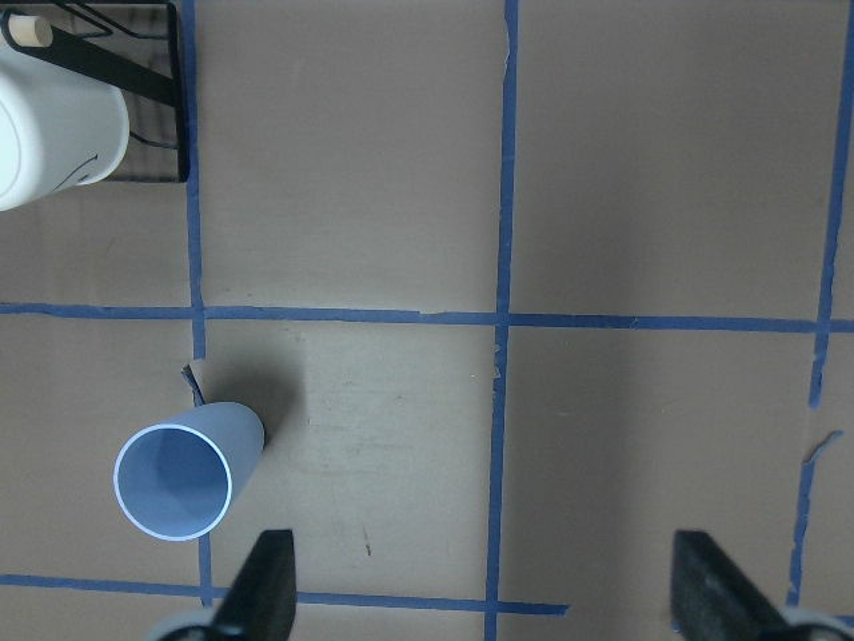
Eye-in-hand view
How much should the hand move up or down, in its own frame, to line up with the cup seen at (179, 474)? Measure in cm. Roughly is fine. down: 9 cm
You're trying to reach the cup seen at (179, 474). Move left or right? left
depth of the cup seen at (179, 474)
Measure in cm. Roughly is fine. 46 cm
